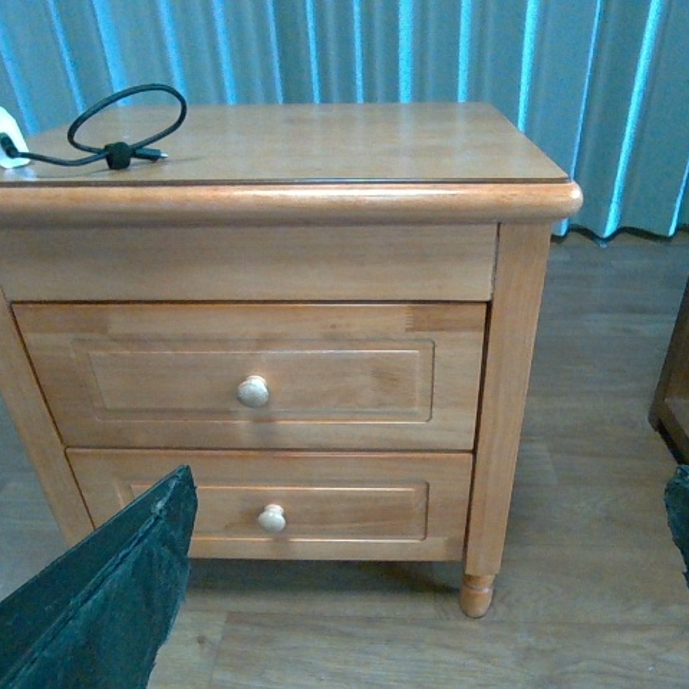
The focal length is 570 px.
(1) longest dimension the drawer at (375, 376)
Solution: Around 36.9 cm
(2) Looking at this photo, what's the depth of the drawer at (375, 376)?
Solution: Around 46.9 cm
